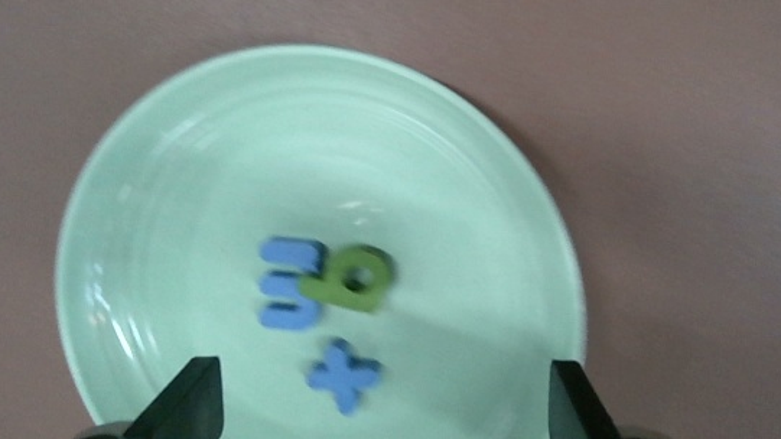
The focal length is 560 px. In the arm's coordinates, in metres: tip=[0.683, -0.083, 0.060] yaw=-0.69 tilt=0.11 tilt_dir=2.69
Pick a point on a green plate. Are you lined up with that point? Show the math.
Green plate: pixel (243, 143)
Spot straight below the gripper: (411, 316)
Gap right in the image ≈ -0.064 m
Gap up in the image ≈ 0.070 m
Image right, in the arm's axes = (cos(yaw), sin(yaw)) = (cos(-0.69), sin(-0.69)) = (0.771, -0.637)
Image up, in the arm's axes = (-sin(yaw), cos(yaw)) = (0.637, 0.771)
Move = gap right × image right + gap up × image up = -0.064 × (0.771, -0.637) + 0.070 × (0.637, 0.771) = (-0.005, 0.095) m
Target = tip + move = (0.683, -0.083) + (-0.005, 0.095) = (0.678, 0.012) m
Distance to move = √((-0.005)² + 0.095²) = 0.095 m
Lined up (within 0.02 m)? 0.095 ≥ 0.02, so no
